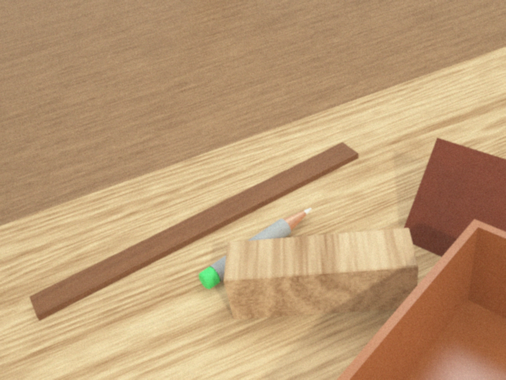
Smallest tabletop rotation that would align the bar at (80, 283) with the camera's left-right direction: 31 deg
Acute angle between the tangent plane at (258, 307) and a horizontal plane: 90 deg
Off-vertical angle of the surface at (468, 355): 90 deg
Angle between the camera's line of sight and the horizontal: 39 deg
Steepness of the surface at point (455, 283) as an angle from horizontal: 90 deg
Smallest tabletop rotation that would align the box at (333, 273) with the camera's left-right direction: 2 deg
